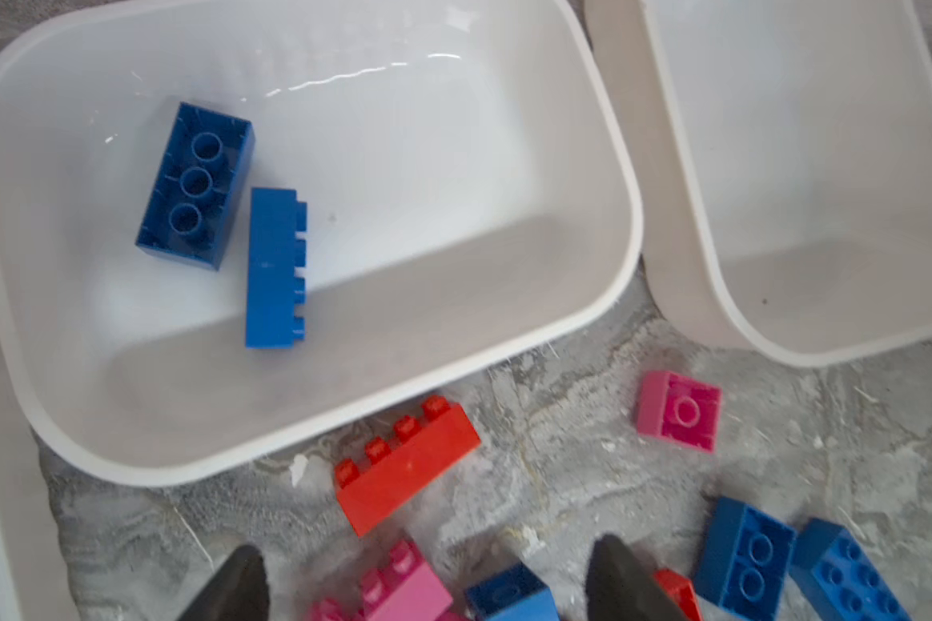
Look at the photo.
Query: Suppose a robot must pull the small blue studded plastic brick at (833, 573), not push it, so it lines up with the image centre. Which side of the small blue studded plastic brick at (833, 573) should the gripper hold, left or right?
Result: Left.
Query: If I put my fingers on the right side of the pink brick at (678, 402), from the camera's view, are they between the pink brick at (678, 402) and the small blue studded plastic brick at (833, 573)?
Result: Yes.
